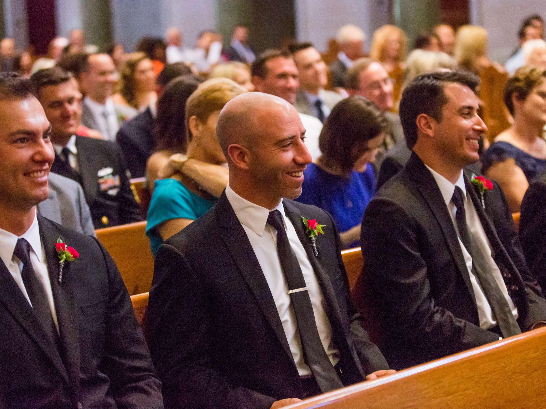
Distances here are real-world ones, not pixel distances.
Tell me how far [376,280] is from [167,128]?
5.60 feet

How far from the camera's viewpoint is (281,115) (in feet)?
7.30

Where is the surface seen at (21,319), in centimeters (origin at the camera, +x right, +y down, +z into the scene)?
(-65, 30, 178)

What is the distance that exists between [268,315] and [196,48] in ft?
38.3

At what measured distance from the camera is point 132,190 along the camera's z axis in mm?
4247

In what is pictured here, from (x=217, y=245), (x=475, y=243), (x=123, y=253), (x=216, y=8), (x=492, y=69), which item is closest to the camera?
(x=217, y=245)

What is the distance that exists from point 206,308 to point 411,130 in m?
1.20

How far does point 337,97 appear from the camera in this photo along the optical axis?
6.26 metres

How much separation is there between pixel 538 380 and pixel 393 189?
92 cm

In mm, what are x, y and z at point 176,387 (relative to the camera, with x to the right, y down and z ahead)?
(-290, 553, 2088)

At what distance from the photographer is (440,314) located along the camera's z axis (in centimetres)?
246

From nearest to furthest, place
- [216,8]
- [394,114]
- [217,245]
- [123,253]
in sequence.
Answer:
[217,245] → [123,253] → [394,114] → [216,8]

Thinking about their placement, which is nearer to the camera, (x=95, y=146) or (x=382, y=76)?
(x=95, y=146)

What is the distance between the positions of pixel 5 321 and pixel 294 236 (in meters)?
0.94

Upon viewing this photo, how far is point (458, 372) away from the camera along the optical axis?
1.76m

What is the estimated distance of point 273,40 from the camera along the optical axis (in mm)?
16148

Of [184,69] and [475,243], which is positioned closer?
[475,243]

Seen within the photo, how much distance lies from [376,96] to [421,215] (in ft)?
9.34

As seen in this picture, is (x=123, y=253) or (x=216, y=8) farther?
(x=216, y=8)

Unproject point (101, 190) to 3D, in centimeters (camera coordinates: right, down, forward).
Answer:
(-97, -8, 392)

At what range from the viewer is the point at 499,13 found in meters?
10.9

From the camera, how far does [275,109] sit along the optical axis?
223 centimetres

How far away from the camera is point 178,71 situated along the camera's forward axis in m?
5.44
